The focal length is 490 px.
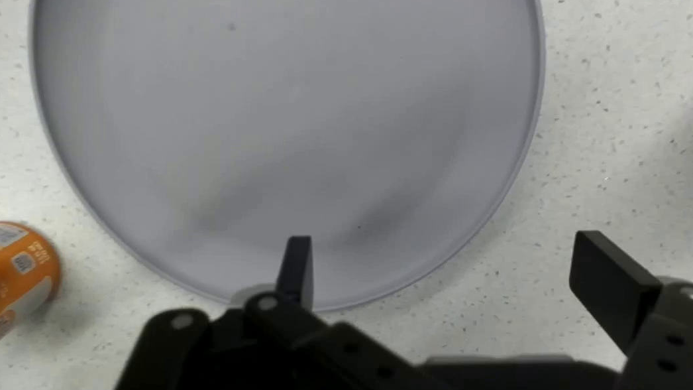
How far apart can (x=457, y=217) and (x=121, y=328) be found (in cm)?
21.6

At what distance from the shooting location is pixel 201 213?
0.910 feet

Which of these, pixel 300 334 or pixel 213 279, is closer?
pixel 300 334

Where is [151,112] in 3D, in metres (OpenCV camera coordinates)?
(-0.105, -0.044, 0.264)

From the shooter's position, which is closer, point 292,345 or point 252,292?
point 292,345

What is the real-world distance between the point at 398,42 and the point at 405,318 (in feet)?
0.539

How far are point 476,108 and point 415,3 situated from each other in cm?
6.4

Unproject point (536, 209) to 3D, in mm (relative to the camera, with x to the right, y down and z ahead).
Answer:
(113, 9, 286)

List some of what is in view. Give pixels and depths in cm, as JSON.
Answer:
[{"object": "round grey plate", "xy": [294, 117], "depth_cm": 26.7}]

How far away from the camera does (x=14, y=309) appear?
24.4cm

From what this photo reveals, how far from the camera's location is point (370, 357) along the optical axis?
90 mm

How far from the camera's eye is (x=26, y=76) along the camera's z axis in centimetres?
25.9

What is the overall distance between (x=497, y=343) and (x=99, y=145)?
10.43 inches

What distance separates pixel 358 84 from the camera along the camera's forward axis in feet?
0.864

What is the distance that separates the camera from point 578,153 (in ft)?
0.912

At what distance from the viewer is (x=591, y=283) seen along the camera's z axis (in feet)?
0.485

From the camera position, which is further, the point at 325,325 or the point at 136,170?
the point at 136,170

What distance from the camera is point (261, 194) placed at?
0.908 feet
